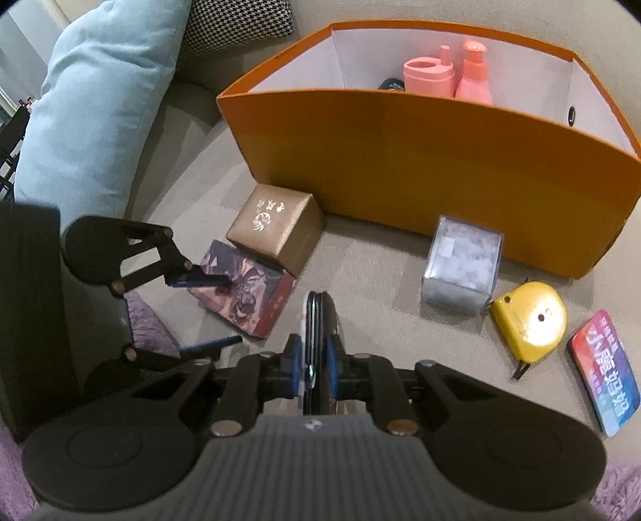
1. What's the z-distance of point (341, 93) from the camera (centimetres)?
Somewhere near 16.0 centimetres.
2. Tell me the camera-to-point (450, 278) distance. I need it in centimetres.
The camera is 19.2 centimetres from point (450, 278).
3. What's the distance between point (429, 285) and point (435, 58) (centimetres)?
Looks like 27.4 centimetres.
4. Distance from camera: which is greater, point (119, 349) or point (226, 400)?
Point (119, 349) lies farther out.
